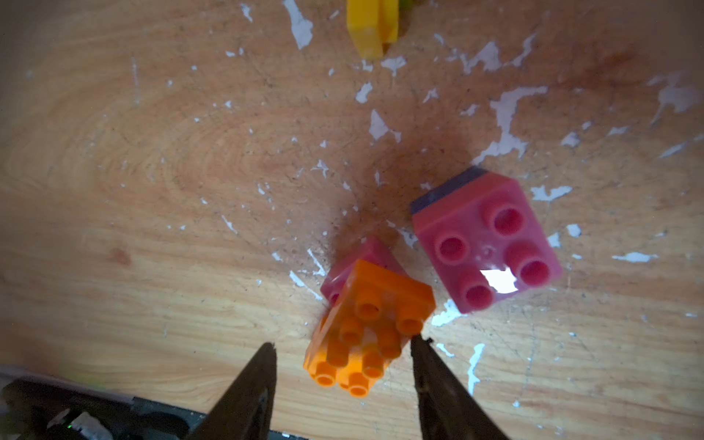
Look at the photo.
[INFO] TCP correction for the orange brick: Right 1.3 centimetres, up 2.2 centimetres.
